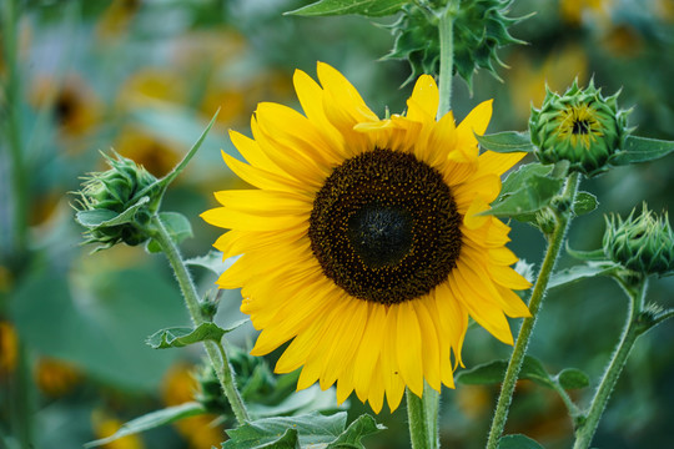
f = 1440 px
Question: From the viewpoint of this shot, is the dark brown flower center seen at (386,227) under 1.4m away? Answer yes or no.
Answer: yes

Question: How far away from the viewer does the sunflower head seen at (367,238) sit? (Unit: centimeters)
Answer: 66.4cm

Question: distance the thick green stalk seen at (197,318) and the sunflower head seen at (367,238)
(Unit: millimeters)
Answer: 96mm

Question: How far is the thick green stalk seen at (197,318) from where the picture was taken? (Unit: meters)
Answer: 0.613m

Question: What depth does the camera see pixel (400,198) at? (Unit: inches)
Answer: 25.8in

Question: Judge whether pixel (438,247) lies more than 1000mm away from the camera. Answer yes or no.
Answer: no

